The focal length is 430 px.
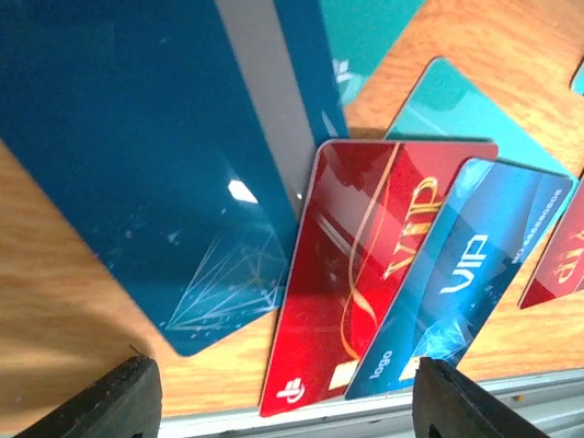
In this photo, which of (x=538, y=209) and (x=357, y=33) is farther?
(x=538, y=209)

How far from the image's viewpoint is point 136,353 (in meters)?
0.093

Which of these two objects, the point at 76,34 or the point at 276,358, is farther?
the point at 276,358

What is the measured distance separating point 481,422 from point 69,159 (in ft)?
0.253

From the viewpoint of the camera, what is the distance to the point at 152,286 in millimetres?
87

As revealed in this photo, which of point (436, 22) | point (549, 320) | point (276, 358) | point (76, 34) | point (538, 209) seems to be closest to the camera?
point (76, 34)

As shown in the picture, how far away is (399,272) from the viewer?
119mm

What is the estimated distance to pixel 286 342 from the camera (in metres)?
0.113

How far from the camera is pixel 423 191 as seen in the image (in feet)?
0.353

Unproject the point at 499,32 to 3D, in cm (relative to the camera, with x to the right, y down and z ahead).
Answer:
(4.5, -4.1, 9.5)

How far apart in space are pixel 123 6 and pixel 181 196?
0.032 m

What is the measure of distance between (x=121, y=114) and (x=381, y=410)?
0.563 feet

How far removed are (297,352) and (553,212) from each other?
0.096 m

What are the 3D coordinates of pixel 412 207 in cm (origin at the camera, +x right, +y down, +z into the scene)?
(3.0, -0.3, 10.9)

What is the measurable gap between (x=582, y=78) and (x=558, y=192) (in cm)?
3.7

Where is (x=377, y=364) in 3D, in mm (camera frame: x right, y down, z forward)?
(28, 47, 138)

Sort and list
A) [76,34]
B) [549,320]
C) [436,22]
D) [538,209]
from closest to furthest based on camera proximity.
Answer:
[76,34]
[436,22]
[538,209]
[549,320]

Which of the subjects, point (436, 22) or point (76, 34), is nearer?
point (76, 34)

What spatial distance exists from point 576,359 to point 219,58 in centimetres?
24.6

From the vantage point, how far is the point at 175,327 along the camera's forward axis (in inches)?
3.72

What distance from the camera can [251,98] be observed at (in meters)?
0.077

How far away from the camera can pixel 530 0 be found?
0.094 meters

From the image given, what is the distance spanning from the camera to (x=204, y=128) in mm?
75
